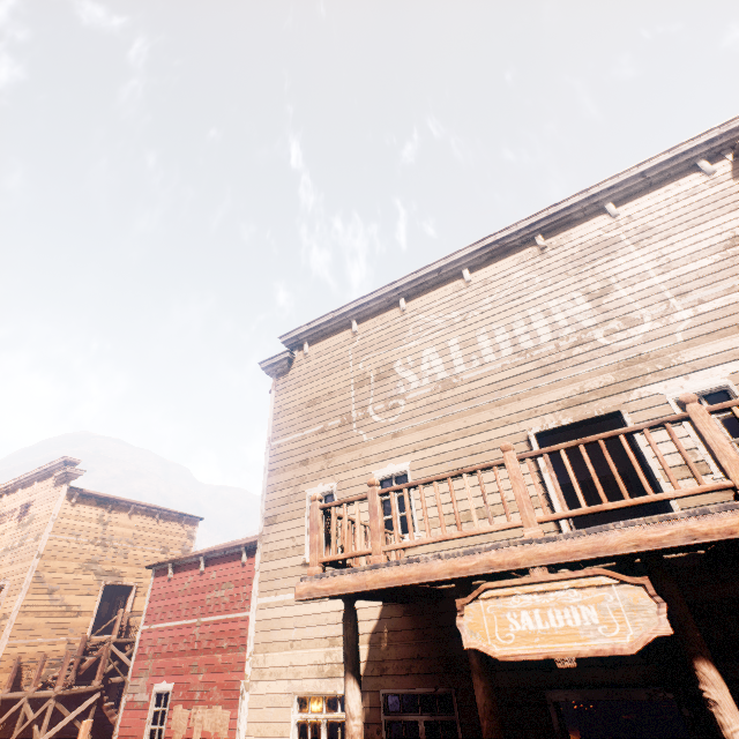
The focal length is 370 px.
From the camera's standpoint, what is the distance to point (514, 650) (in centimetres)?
346

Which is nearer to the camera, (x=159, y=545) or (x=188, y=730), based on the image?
(x=188, y=730)

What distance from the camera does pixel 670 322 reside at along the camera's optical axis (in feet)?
23.6

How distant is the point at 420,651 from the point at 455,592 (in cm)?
117

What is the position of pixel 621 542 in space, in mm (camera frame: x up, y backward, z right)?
(-1608, -3441, 2350)

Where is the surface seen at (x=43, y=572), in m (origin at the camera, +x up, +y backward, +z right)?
(-9.07, -16.53, -14.59)

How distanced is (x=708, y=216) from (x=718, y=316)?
8.47 feet

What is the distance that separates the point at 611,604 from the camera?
328 cm

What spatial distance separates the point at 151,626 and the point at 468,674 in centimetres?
1325

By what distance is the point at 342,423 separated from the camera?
10.1 metres

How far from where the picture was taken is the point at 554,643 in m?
3.34

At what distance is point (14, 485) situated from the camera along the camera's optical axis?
68.8ft

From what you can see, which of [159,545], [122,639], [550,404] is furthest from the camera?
[159,545]

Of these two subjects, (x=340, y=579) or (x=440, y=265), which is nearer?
(x=340, y=579)

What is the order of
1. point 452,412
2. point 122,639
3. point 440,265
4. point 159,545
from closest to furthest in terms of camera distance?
point 452,412 → point 440,265 → point 122,639 → point 159,545

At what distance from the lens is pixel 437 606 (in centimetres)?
686

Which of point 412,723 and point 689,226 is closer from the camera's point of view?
point 689,226

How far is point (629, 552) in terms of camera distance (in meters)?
3.38

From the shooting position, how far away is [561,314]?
8.42 metres

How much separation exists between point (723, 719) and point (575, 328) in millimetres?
6523

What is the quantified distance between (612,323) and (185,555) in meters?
16.6

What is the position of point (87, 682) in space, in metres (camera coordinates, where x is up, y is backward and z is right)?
(-13.27, -15.64, -11.95)

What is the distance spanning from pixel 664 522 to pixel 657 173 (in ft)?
29.7
